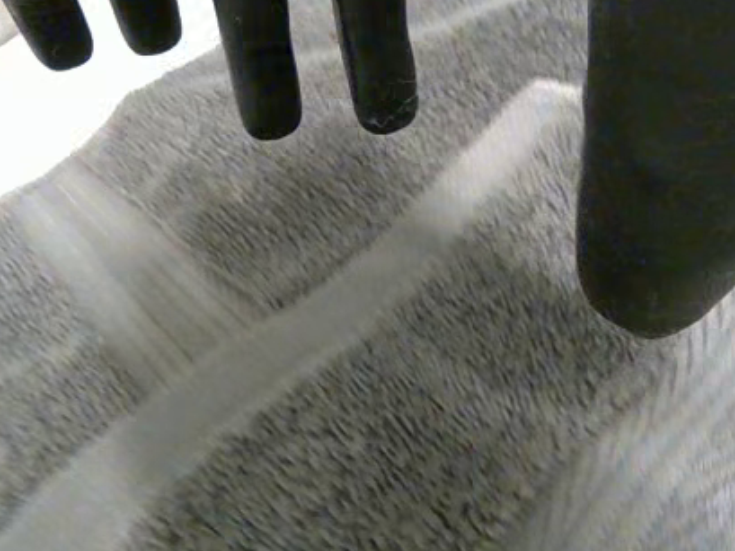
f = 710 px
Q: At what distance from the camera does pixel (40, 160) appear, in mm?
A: The depth is 311 millimetres.
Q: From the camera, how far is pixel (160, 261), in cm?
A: Its depth is about 20.7 centimetres.
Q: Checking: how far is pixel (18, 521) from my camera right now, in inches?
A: About 6.2 inches from the camera.
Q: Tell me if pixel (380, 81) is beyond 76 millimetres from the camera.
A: yes
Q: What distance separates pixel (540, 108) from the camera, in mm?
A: I'd estimate 185 millimetres.
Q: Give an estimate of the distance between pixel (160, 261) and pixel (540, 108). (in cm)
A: Around 11.6 centimetres, point to point.
